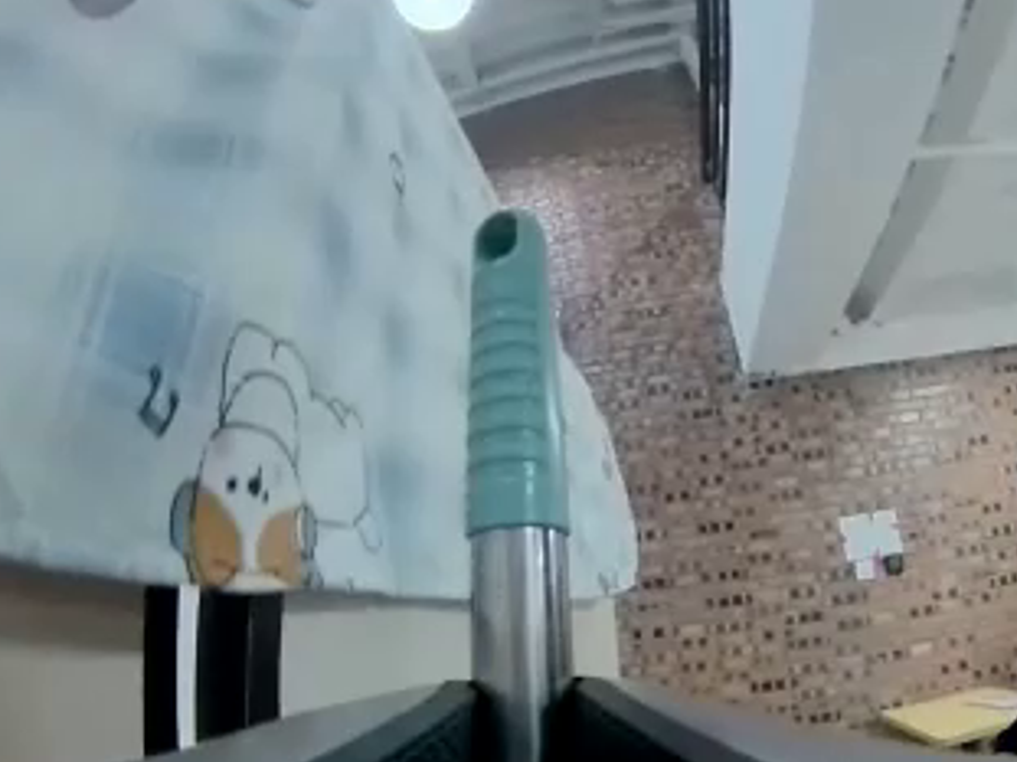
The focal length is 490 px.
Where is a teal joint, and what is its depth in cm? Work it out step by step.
Pixel: (511, 387)
Endpoints: (469, 372), (557, 372)
Size in the image = 557 − 469 = 88 px
Physical size ≈ 2.1 cm
Depth = focal length × physical size / size in the image = 490 × 2.1 / 88 = 11.7 cm
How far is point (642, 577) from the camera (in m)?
2.392
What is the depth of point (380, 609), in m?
0.215
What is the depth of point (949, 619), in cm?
189.0
